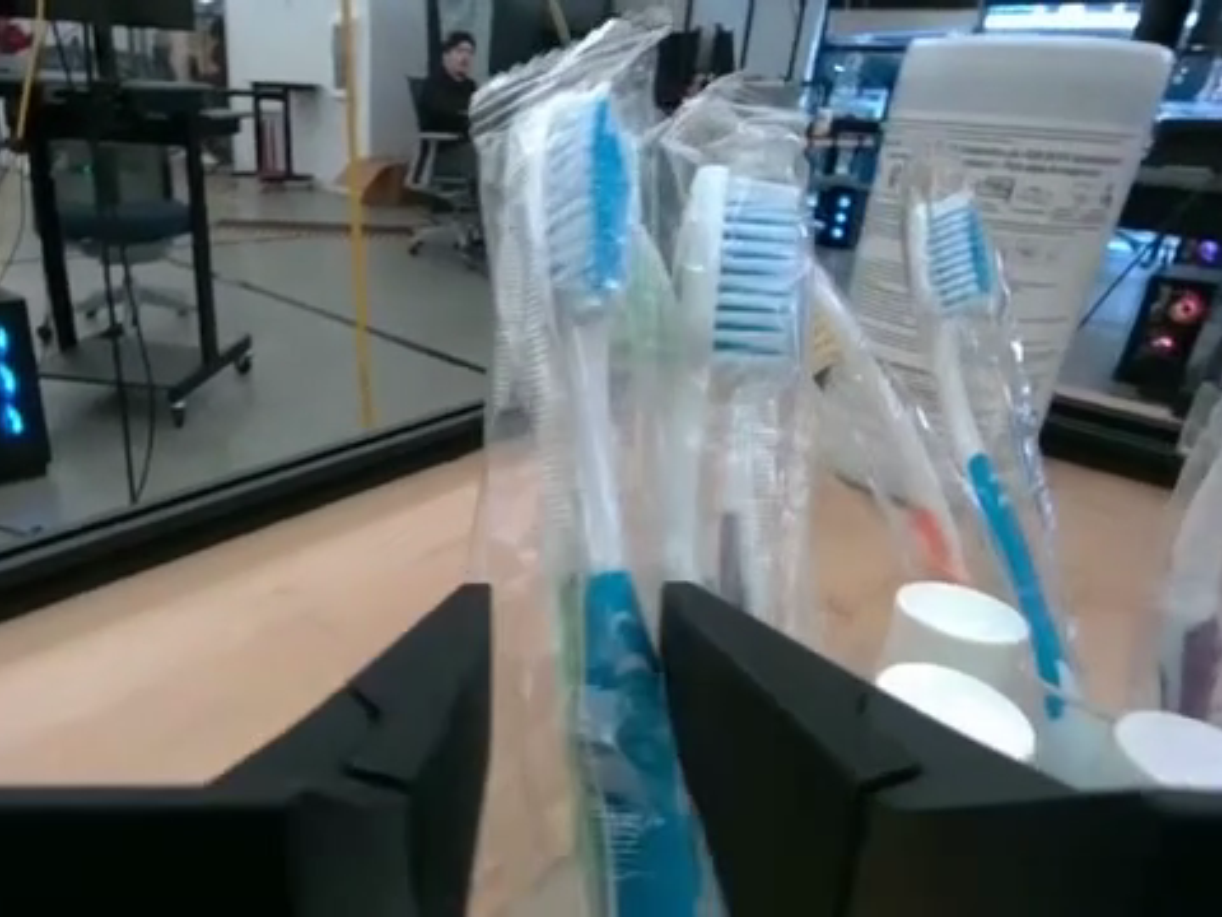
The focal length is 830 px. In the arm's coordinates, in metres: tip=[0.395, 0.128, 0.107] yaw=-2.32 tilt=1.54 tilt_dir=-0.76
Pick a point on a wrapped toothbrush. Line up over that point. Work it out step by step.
Wrapped toothbrush: at (596, 668)
Going straight down, the gripper lands at: (571, 610)
Gap right in the picture ≈ 0.004 m
Gap up in the picture ≈ -0.004 m
Picture right, in the arm's axes = (cos(yaw), sin(yaw)) = (cos(-2.32), sin(-2.32)) = (-0.681, -0.732)
Picture up, in the arm's axes = (-sin(yaw), cos(yaw)) = (0.732, -0.681)
Move = gap right · picture right + gap up · picture up = 0.004 · (-0.681, -0.732) + (-0.004) · (0.732, -0.681) = (-0.006, 0.000) m
Target = tip + move = (0.395, 0.128) + (-0.006, 0.000) = (0.389, 0.128) m
Length of the move = √((-0.006)² + 0.000²) = 0.006 m
Lined up to begin with (within 0.02 m)? 0.006 < 0.02, so yes
